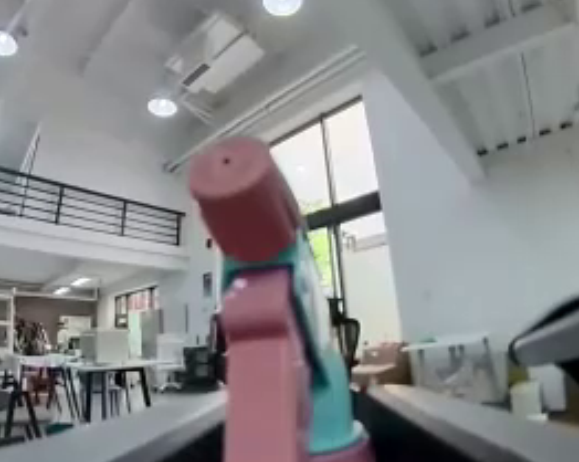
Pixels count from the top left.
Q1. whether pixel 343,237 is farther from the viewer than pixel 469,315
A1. Yes.

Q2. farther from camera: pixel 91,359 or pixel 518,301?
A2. pixel 518,301

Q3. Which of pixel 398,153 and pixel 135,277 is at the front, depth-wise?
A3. pixel 398,153

